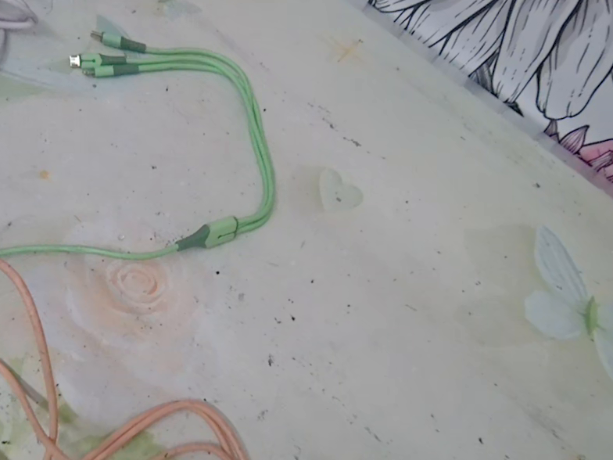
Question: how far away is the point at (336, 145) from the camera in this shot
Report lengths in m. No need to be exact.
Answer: around 0.41 metres

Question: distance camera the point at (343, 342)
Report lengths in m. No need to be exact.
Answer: around 0.32 metres

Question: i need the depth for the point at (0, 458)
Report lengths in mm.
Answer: around 214 millimetres

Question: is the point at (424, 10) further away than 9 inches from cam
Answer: yes

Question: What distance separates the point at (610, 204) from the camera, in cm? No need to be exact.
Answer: around 48 centimetres

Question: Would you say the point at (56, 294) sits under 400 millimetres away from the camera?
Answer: yes

